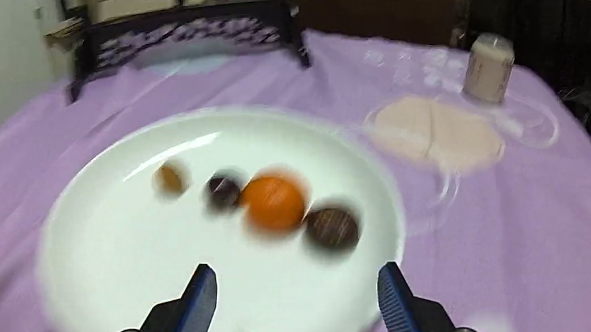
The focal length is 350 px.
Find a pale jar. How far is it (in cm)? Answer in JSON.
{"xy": [489, 68], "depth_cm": 40.2}
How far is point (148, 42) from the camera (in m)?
0.500
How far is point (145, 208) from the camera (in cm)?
26.3
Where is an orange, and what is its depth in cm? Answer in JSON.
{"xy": [275, 204], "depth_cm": 23.1}
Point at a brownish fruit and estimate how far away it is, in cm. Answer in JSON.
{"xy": [170, 178], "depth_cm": 26.7}
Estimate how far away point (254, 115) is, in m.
0.322
